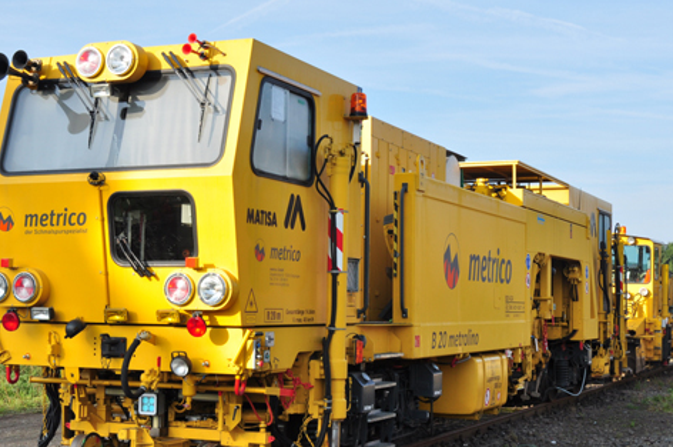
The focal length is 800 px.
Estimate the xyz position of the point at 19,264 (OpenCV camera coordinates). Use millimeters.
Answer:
(-2561, 333, 6380)

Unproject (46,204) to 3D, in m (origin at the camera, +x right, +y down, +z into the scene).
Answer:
(-2.29, -0.15, 6.24)

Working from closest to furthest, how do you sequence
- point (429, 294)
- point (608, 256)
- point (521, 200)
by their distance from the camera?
point (429, 294), point (521, 200), point (608, 256)

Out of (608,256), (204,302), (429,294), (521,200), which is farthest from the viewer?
(608,256)

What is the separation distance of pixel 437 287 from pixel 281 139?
267 centimetres

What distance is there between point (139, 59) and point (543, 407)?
9010 millimetres

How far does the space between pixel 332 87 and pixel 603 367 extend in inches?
408

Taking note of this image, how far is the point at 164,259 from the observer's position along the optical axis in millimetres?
5958

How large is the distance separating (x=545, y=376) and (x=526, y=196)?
12.0ft

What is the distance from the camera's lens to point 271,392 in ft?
19.4

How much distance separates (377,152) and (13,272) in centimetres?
375

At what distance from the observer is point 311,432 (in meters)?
6.51

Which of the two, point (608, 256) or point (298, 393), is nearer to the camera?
point (298, 393)

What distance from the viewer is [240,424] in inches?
239

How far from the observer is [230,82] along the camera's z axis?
5.92 meters

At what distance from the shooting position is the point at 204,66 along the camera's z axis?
6012 millimetres

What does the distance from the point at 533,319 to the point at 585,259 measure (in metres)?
2.58

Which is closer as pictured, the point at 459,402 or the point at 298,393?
the point at 298,393

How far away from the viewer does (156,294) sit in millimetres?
5931

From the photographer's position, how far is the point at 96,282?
20.0ft

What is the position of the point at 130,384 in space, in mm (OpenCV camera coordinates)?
(-1591, 1244, 6122)

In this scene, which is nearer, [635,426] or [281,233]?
[281,233]

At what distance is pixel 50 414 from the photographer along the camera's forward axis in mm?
6653
